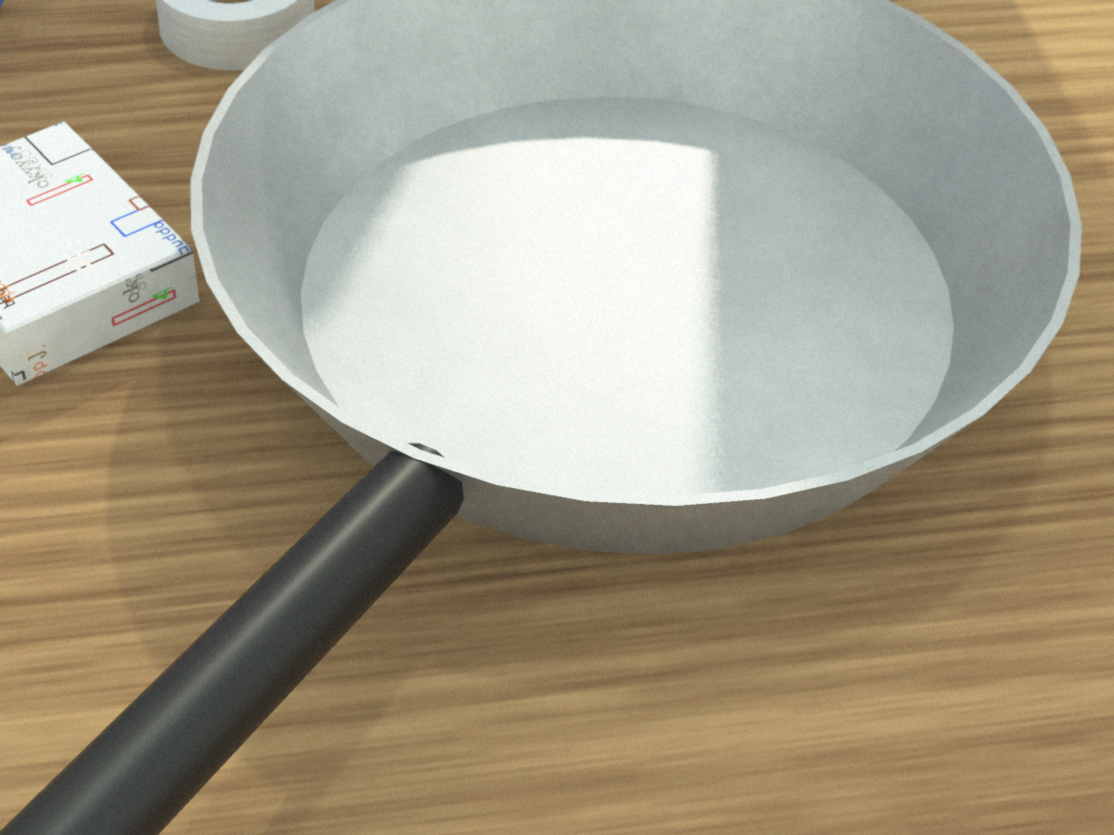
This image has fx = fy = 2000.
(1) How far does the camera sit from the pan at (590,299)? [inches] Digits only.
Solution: 22.4
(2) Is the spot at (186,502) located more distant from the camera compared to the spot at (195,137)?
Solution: no
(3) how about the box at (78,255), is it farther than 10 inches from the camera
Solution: yes
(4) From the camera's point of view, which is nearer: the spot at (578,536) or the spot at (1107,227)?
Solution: spot at (578,536)
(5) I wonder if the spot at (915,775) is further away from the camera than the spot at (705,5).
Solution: no
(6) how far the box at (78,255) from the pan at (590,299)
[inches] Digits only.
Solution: 5.6
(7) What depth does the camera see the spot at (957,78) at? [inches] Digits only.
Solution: 23.2
